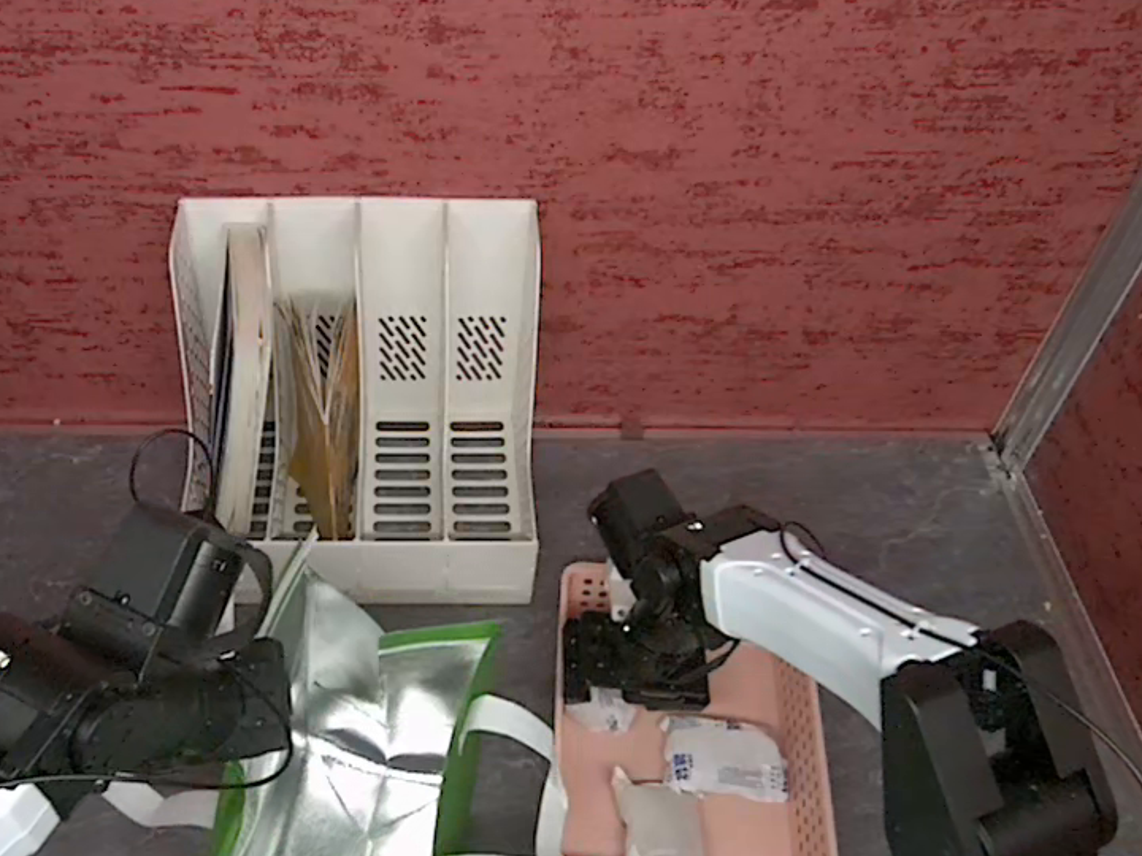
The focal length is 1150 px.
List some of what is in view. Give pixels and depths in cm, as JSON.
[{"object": "white folder in organizer", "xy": [246, 397], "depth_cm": 100.0}]
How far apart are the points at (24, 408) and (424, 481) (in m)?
0.443
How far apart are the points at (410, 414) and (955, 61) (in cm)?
59.3
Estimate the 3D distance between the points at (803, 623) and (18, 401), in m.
0.900
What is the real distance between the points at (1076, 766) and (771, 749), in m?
0.402
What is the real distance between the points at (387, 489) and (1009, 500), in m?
0.663
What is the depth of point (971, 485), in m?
1.202
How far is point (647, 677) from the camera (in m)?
0.868
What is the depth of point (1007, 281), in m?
1.121
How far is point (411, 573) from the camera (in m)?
1.060
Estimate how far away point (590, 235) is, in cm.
107.8
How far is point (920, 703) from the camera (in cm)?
55.0
